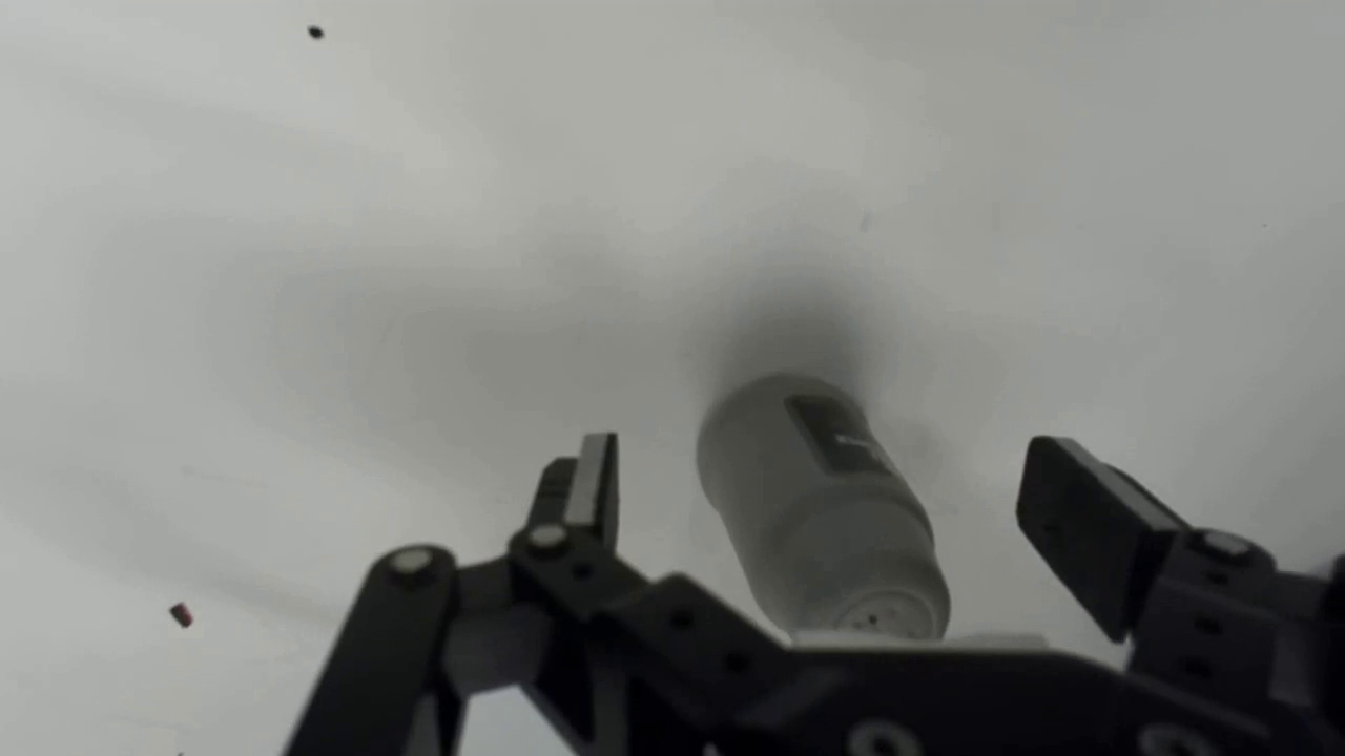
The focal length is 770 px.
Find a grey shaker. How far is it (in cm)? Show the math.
Location: (815, 525)
Opposite edges: (739, 561), (904, 481)
Apparent span = √((904 − 739)² + (561 − 481)²) = 183 px
Real span ≈ 3.5 cm
Depth = focal length × real span ÷ apparent span = 770 × 3.5 ÷ 183 = 14.7 cm
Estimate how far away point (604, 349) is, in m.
0.176
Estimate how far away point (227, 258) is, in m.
0.161
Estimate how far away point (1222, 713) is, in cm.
7.8
